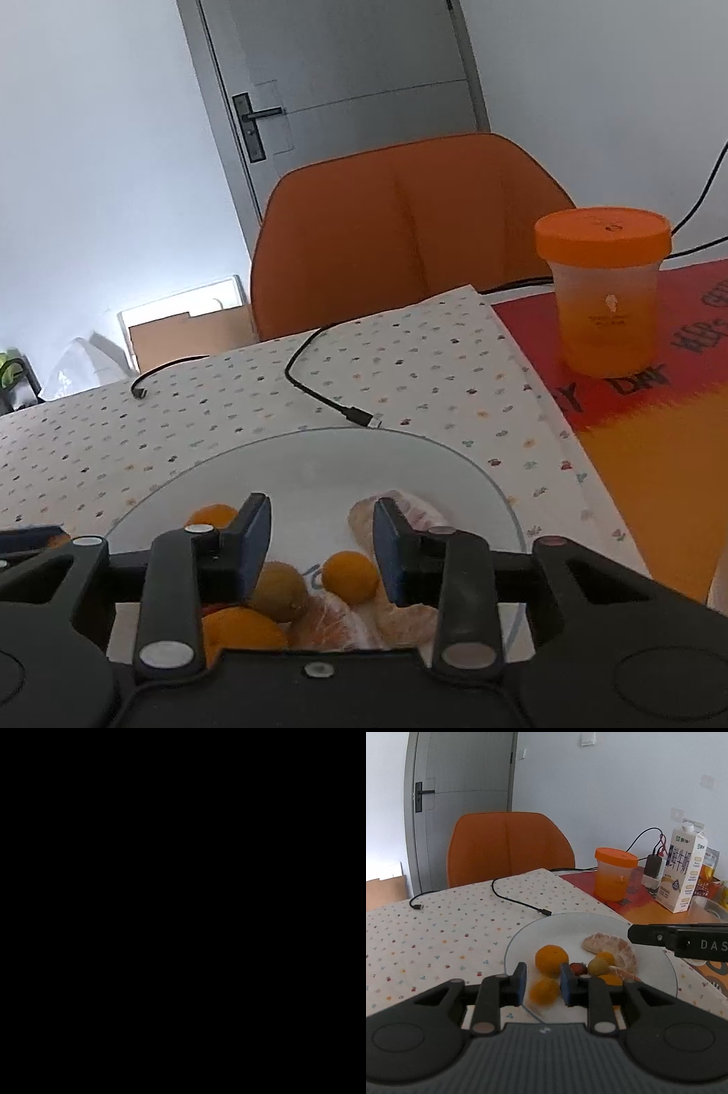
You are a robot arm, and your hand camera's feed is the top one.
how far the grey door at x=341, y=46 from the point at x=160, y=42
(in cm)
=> I get 59.0 cm.
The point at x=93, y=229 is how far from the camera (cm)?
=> 158.0 cm.
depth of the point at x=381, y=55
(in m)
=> Roughly 1.449 m from the viewpoint.
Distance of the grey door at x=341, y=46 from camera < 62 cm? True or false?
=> False
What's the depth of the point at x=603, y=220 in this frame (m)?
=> 0.328 m from the camera.
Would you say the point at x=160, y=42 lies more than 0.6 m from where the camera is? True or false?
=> True
